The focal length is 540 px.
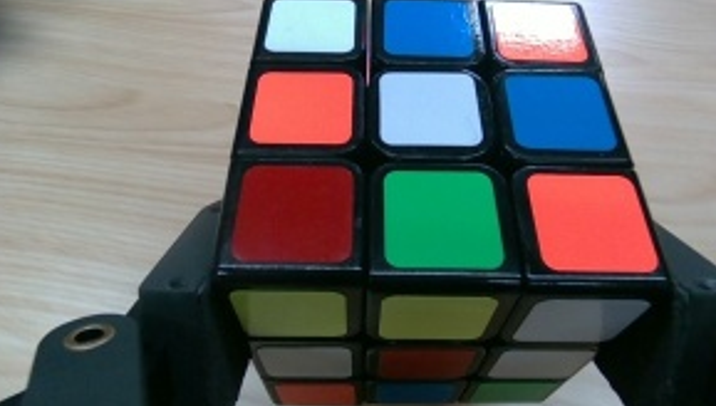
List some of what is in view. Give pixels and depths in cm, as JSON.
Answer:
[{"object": "scrambled colour cube", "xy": [429, 149], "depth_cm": 7.8}]

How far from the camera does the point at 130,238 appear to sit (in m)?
0.164

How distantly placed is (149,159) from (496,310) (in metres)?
0.146

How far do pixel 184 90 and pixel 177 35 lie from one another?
0.034 m

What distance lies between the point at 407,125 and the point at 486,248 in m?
0.023

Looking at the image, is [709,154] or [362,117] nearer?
[362,117]

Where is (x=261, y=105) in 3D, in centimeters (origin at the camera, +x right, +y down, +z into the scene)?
(-1.5, -1.5, 8.3)

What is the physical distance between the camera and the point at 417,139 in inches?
3.12

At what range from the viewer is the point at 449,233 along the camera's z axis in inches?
2.78

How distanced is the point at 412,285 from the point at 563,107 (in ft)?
0.126

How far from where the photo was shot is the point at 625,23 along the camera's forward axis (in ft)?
0.735

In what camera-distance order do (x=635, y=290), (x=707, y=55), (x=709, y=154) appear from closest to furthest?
(x=635, y=290) → (x=709, y=154) → (x=707, y=55)

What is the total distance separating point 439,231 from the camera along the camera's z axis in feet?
0.233

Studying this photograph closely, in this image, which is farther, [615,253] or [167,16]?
[167,16]

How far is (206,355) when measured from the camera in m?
0.070

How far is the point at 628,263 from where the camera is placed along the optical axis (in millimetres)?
69

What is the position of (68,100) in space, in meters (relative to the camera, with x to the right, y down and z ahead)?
(-0.107, -0.038, 0.200)

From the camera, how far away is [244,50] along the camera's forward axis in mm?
216
